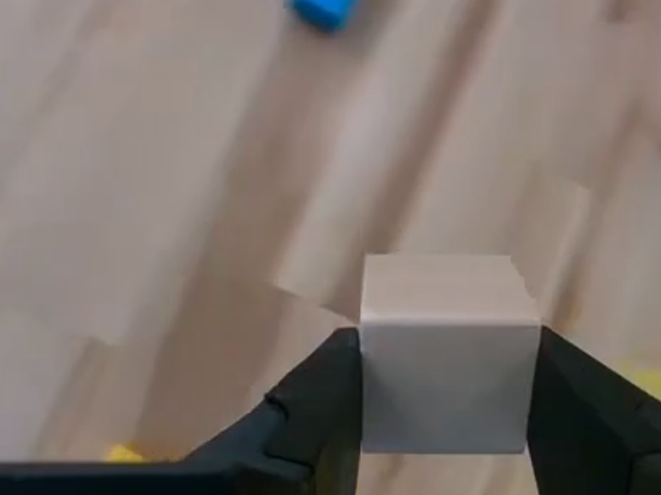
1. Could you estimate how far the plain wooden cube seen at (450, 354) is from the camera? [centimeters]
9.3 cm
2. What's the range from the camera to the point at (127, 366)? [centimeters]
22.9 cm
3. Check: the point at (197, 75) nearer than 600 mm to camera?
Yes
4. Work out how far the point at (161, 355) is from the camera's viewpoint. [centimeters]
23.1 cm
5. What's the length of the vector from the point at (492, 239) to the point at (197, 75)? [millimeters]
154 mm
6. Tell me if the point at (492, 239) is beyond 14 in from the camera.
No
